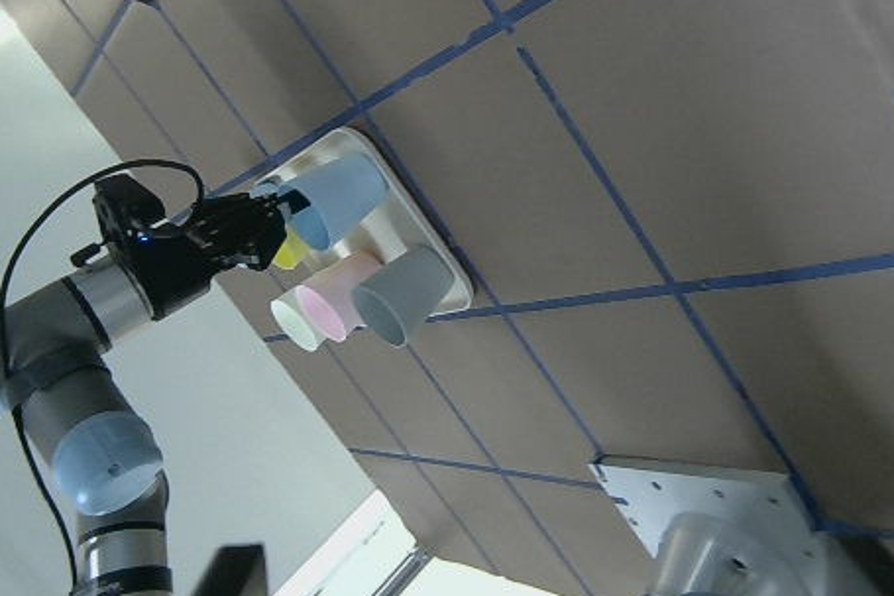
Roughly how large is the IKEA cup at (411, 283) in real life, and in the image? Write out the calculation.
Actual span: about 10.5 cm
Edges: (368, 327), (439, 257)
Span in pixels = sqrt((439 - 368)^2 + (327 - 257)^2) = 100 px
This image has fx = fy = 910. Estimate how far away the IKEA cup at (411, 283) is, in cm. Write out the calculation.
Depth = focal length * actual span / span in pixels = 910 * 10.5 / 100 = 95.5 cm
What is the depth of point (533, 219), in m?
0.767
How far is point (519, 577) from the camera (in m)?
1.330
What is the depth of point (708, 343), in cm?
70.8
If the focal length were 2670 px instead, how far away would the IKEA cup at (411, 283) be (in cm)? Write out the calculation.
Depth = focal length * actual span / span in pixels = 2670 * 10.5 / 100 = 280.4 cm
